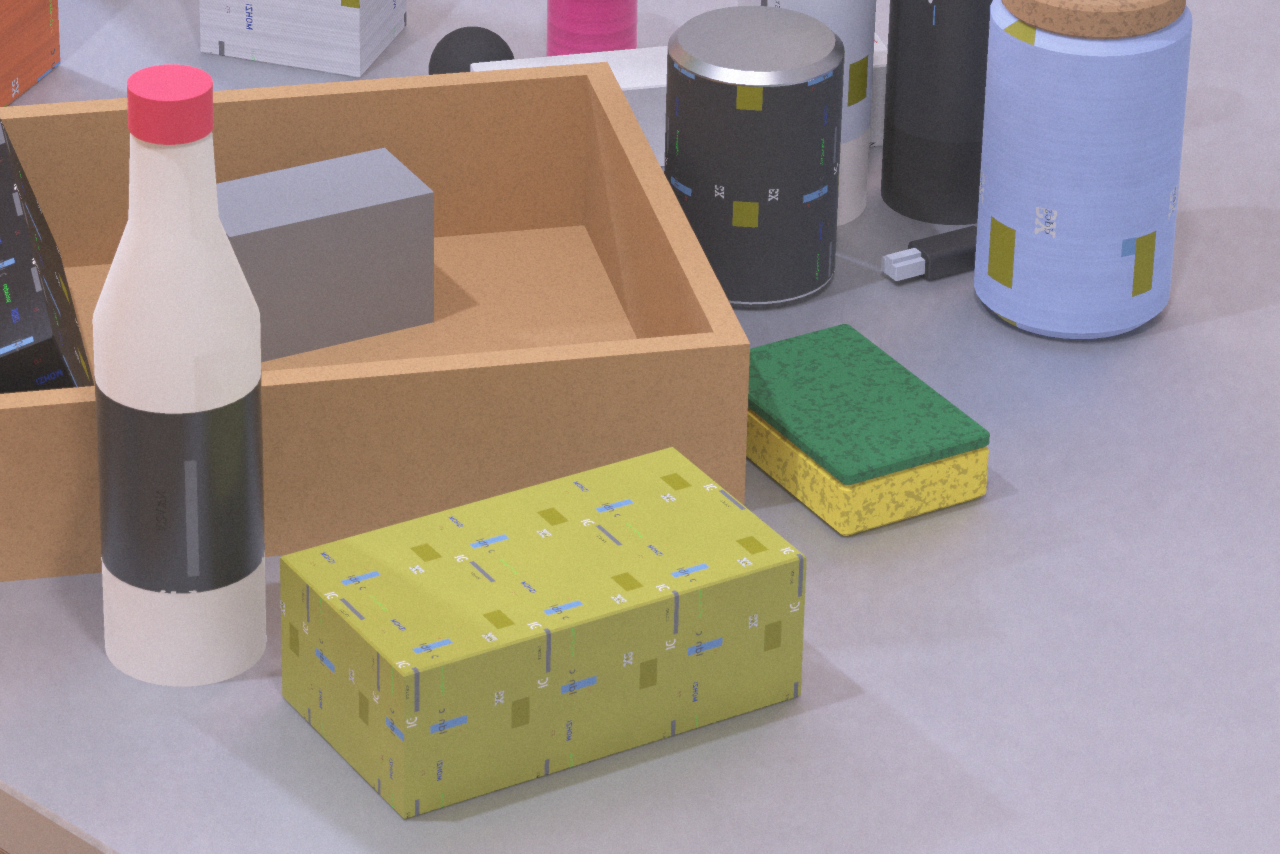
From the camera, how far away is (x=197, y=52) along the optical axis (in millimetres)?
2294

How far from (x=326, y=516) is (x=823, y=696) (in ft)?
0.699

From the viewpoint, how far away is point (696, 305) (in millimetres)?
1931

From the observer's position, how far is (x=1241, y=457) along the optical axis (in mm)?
1979

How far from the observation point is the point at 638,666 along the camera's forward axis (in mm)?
1766

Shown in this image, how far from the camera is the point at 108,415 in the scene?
177.0cm

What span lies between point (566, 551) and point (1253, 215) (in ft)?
1.655

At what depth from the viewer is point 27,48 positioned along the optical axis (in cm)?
224.5

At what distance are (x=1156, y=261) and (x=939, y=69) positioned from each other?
0.448 feet

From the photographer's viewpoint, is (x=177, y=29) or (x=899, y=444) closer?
(x=899, y=444)

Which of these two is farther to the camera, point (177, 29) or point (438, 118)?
point (177, 29)

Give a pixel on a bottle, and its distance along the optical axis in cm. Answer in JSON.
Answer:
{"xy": [178, 408], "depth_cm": 175.6}

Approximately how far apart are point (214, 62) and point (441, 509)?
17.66 inches

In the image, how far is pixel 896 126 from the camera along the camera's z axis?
7.043 feet

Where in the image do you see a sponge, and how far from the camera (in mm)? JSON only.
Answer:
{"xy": [858, 432], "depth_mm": 1930}

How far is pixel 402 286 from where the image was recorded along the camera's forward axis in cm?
204.3

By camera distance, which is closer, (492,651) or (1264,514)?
(492,651)

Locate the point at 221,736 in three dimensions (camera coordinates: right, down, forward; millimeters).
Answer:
(-152, 112, 1784)

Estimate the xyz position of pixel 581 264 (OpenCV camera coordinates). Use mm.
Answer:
(-25, -70, 2108)
